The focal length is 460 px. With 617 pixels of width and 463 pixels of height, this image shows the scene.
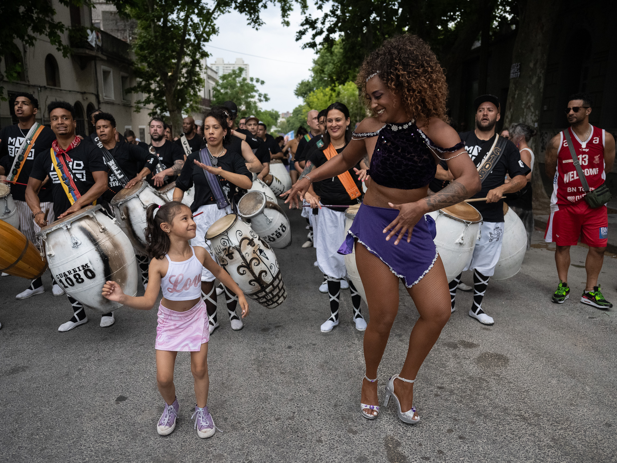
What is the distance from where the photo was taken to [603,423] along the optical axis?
2.97 metres

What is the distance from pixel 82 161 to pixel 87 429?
2743 mm

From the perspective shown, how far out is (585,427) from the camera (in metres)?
2.93

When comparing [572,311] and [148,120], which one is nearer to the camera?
[572,311]

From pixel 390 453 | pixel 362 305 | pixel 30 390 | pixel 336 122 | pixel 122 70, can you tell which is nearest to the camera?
pixel 390 453

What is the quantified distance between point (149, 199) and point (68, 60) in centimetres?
2199

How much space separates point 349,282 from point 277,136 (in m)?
12.3

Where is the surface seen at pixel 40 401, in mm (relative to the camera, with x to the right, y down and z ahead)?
(-1945, 1235, 3254)

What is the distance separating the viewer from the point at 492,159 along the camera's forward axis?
14.8 ft

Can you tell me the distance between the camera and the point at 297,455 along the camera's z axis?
2685 millimetres

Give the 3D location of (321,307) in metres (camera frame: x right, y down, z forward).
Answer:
(0.15, 0.86, 5.13)

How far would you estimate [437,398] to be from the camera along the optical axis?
3.27 m

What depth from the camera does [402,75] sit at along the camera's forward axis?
8.13 ft

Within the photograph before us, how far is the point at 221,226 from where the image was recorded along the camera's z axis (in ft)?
13.1

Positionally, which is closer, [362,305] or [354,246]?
[354,246]

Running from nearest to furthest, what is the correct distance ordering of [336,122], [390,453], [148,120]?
1. [390,453]
2. [336,122]
3. [148,120]

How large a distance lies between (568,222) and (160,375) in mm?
4582

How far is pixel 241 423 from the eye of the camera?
9.83 feet

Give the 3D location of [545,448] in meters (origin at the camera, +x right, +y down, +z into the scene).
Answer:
(1.39, 1.28, 2.72)

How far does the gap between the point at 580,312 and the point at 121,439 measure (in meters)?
4.52

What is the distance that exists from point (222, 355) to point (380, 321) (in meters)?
1.71

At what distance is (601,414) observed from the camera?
3.07 meters

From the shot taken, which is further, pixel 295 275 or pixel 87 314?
pixel 295 275
